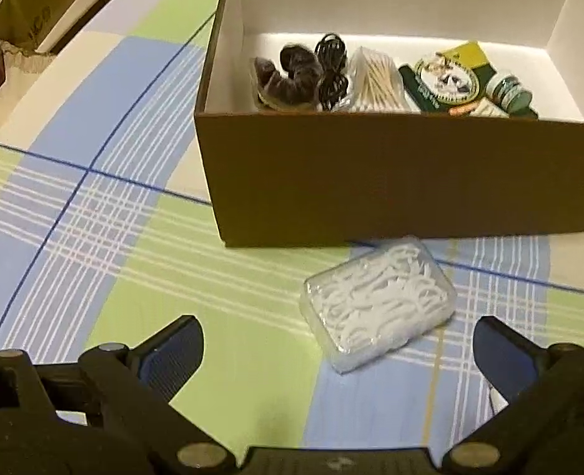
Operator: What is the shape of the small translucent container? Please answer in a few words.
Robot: Rectangular with rounded corners
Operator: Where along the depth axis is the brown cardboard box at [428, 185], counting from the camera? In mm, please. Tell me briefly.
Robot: About 259 millimeters from the camera.
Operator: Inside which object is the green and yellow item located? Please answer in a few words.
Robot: The brown box
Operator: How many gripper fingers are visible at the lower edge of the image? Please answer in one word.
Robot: Two
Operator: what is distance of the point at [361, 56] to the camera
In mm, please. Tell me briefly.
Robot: Roughly 369 millimeters.
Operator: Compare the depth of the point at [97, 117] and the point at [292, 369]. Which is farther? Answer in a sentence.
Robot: My answer is the point at [97, 117].
